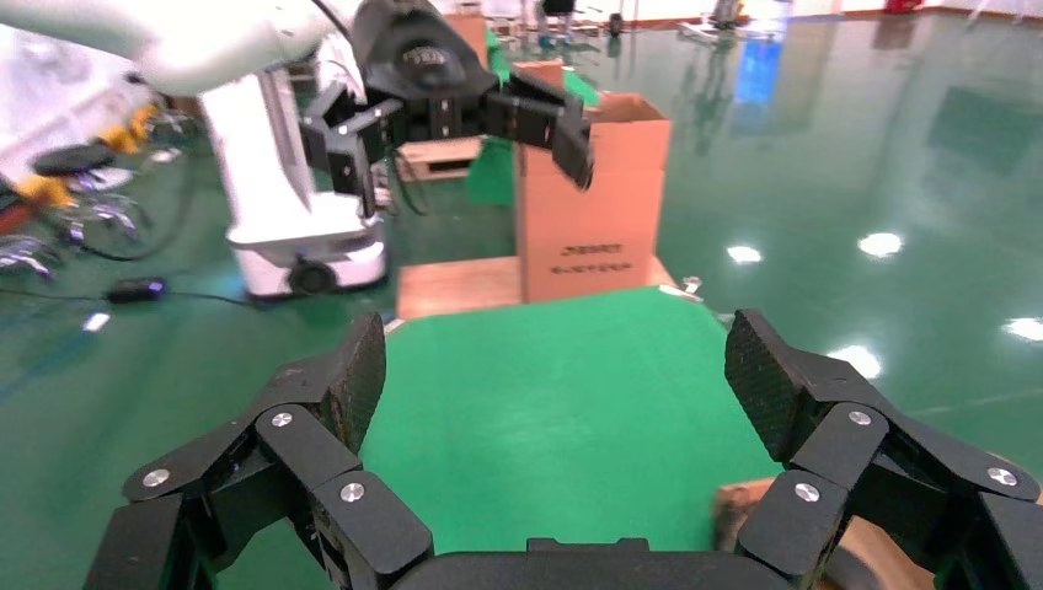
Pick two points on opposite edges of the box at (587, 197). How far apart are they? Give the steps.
Actual size ≈ 41.5 cm
Opposite edges: (517, 197), (661, 197)
Size in the image = 661 − 517 = 144 px
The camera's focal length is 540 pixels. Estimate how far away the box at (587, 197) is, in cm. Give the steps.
Depth = focal length × actual size ÷ size in the image = 540 × 41.5 ÷ 144 = 155.6 cm
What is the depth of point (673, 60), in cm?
470.2
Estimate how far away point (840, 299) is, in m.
2.052
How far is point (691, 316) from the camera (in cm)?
93.6
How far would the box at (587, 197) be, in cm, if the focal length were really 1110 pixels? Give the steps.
Depth = focal length × actual size ÷ size in the image = 1110 × 41.5 ÷ 144 = 319.9 cm
